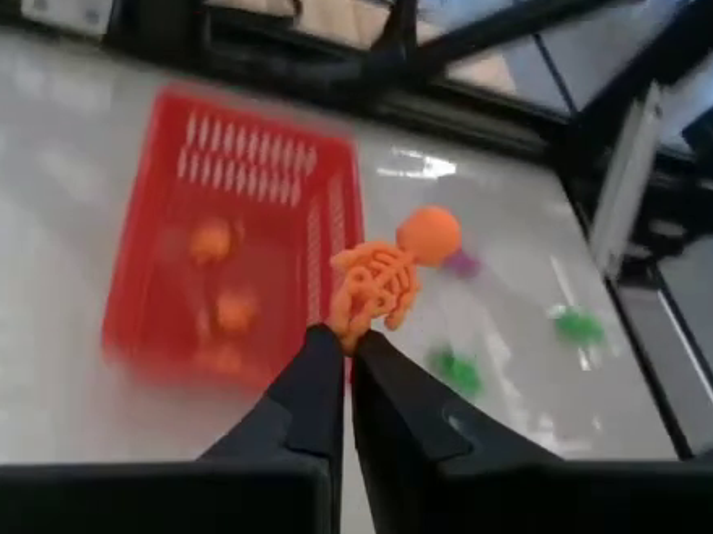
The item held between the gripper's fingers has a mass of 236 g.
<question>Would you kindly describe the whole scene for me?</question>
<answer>A dark two-fingered gripper is holding a small orange item with a rounded end above a pale, shiny surface. A red slotted basket on the surface has a few orange items in it, and some small green and purple items lie to its right. Dark frame bars run along the top and right edges of the surface.</answer>
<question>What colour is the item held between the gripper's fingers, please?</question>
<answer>The item held by the gripper is orange.</answer>
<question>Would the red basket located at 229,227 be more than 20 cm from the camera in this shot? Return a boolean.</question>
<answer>True</answer>
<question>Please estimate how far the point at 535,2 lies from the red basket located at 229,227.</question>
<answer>Around 27.4 cm.</answer>
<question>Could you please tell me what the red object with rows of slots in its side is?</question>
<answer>A plastic basket</answer>
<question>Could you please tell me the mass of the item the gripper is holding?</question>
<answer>The item the gripper is holding has a mass of 236 g.</answer>
